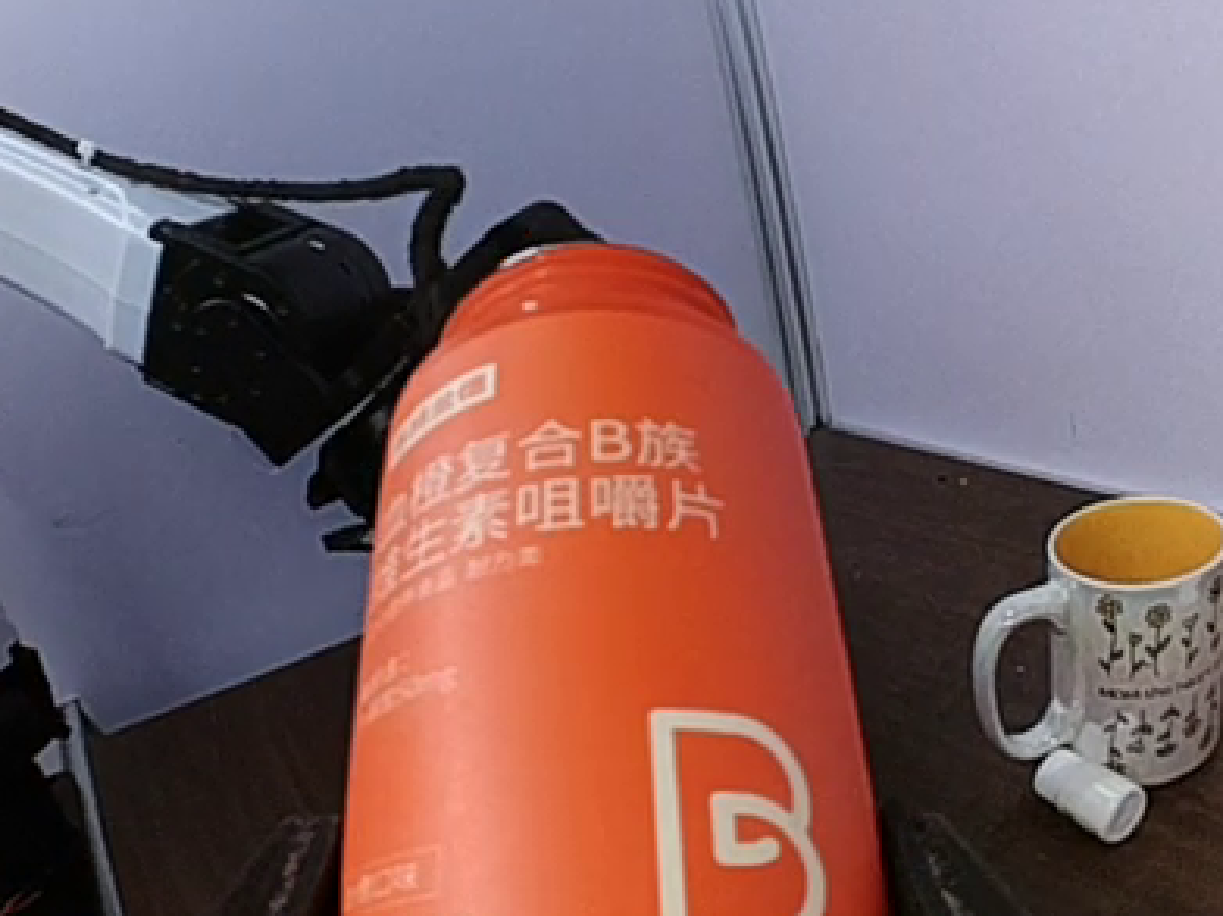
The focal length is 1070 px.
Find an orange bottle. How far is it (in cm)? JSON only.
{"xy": [614, 858], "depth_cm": 7.1}
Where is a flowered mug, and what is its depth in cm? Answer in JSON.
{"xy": [1133, 595], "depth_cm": 39.8}
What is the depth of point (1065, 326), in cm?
75.8
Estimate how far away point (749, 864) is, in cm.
7.3
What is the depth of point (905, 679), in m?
0.57
